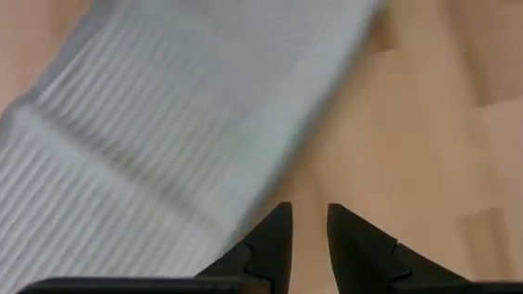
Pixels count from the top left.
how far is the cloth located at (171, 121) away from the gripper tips 13.3 cm
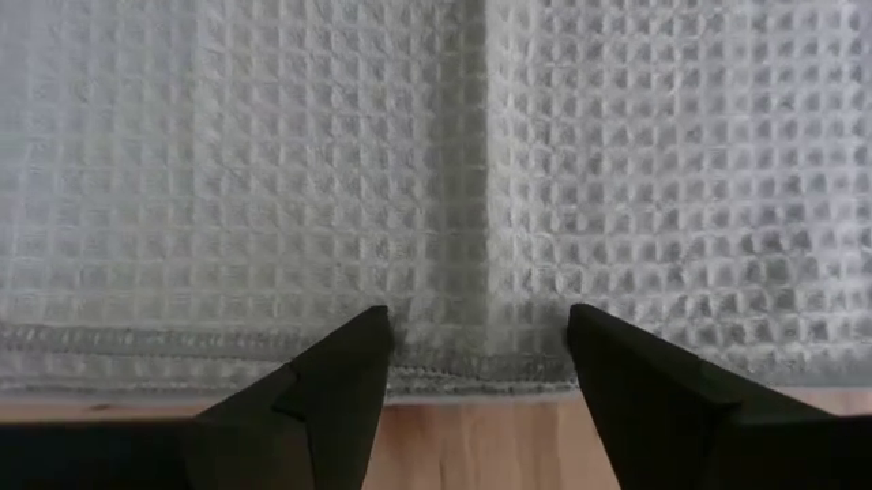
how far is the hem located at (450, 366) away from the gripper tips 1.4 cm
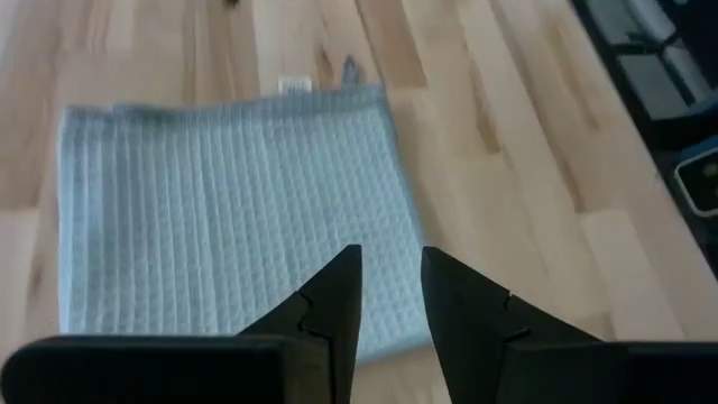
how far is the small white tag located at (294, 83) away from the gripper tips 21.6 cm
